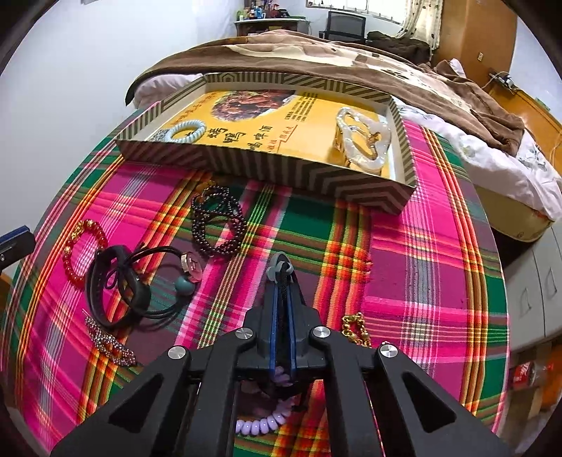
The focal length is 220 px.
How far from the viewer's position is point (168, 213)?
0.168 meters

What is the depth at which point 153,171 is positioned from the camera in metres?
0.201

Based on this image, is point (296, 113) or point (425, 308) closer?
point (425, 308)

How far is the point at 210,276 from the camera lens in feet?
0.454

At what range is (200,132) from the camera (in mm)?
219

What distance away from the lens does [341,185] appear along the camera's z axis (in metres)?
0.159

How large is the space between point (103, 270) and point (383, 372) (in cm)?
19.1

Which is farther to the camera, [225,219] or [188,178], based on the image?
[188,178]

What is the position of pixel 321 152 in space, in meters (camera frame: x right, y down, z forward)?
(0.042, -0.085, 0.205)

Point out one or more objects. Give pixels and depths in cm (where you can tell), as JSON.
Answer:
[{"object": "lilac bead bracelet", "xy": [260, 427]}, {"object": "rhinestone clip", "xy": [109, 342], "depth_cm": 10.1}, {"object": "pale blue bracelet", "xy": [186, 132]}, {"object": "grey knot", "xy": [280, 268], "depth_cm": 12.3}, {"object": "gold chain", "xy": [356, 330]}, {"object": "striped box tray", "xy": [263, 168], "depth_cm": 16.9}]

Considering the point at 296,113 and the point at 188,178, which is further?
the point at 296,113

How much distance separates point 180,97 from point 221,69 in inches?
15.60

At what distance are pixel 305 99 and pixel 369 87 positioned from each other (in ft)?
1.190

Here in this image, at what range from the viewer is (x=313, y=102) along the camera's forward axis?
27.7 centimetres

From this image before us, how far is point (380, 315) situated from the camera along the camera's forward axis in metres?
0.122

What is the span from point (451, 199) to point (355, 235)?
14.0cm

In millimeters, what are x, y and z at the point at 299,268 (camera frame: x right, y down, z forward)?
(13, 22, 142)

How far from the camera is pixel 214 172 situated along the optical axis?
0.635 ft
